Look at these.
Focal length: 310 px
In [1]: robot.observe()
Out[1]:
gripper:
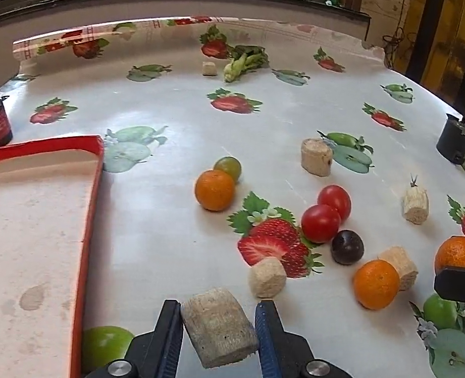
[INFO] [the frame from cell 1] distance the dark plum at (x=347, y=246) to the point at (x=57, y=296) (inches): 8.6
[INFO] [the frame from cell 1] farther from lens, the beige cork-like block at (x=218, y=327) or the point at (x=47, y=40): point at (x=47, y=40)
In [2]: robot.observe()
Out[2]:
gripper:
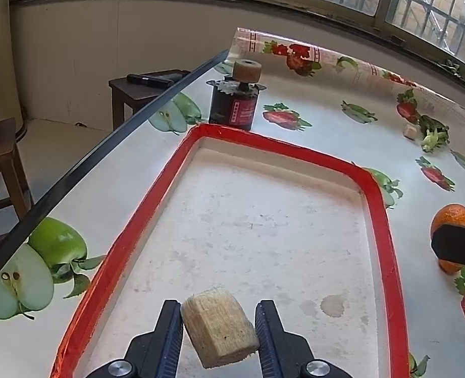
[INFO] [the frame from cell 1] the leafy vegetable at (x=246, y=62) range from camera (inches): 21.4
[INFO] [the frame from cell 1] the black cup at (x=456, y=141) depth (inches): 15.6
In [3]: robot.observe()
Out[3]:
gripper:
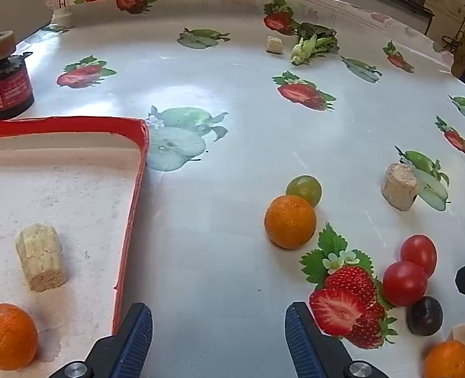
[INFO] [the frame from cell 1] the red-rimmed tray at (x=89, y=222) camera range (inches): 8.3
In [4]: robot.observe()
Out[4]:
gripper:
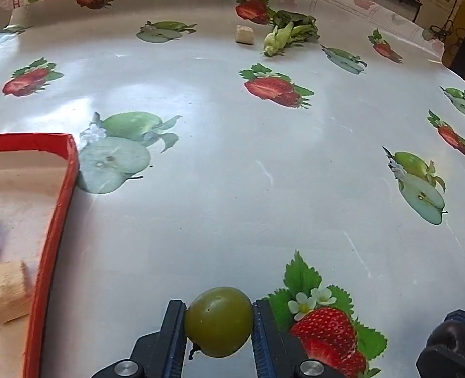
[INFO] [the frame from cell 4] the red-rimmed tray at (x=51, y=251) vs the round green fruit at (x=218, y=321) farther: red-rimmed tray
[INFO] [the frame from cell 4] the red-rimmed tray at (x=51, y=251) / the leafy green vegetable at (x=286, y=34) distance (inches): 14.9
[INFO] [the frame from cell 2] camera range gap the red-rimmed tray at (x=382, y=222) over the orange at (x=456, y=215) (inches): 5.5
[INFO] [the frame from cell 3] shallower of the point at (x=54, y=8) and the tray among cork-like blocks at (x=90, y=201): tray among cork-like blocks at (x=90, y=201)
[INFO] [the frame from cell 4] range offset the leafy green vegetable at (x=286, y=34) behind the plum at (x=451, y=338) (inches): 10.8
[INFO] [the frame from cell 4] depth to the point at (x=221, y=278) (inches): 6.5
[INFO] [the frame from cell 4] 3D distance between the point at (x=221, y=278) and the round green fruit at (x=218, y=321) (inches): 2.5
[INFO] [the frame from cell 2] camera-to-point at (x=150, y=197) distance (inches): 9.3
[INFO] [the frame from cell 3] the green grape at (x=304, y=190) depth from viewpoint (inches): 8.6
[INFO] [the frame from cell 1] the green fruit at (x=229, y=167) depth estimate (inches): 11.2
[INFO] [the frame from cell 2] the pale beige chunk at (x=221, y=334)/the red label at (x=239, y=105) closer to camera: pale beige chunk
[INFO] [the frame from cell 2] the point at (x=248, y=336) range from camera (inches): 4.0
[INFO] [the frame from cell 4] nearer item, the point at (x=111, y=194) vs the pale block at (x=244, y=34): point at (x=111, y=194)
